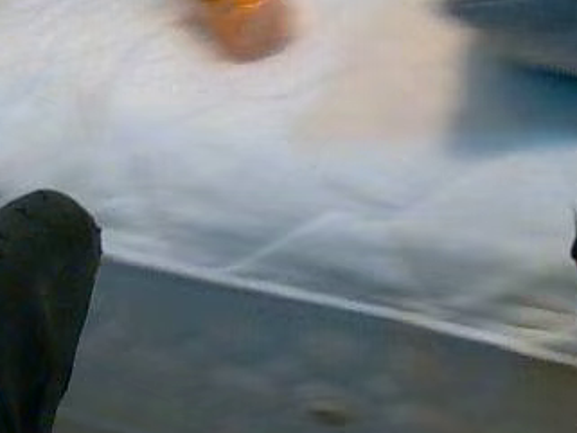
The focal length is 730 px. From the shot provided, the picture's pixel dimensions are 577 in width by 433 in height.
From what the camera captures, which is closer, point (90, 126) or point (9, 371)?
point (9, 371)

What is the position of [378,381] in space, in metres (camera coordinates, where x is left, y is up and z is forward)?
(-0.059, -0.109, 0.493)

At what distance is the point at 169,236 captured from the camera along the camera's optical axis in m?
0.461

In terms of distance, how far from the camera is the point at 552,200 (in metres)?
0.417

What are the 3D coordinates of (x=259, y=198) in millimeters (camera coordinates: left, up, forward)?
(18, 11, 456)

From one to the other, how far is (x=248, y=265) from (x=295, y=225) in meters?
0.040

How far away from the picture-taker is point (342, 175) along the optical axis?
45.0 cm

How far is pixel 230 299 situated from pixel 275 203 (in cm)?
7.4

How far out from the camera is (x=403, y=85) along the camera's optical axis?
19.44 inches

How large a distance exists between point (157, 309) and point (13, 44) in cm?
25.9

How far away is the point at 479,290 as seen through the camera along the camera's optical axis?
1.399 feet

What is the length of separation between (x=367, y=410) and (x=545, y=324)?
151mm

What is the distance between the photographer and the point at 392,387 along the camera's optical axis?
0.493 meters

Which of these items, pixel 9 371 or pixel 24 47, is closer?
pixel 9 371

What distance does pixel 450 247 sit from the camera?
42.5 centimetres

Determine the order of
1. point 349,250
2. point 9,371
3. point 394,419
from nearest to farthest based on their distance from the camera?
point 9,371, point 349,250, point 394,419

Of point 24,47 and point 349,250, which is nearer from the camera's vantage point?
point 349,250

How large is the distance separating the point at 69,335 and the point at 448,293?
366 mm

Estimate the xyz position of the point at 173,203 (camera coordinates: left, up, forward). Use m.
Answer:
(0.073, 0.008, 0.468)

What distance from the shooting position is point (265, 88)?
0.507 metres

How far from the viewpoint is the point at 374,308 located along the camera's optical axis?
0.452m

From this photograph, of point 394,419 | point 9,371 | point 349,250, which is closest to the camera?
point 9,371

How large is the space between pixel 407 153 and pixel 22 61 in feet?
1.038
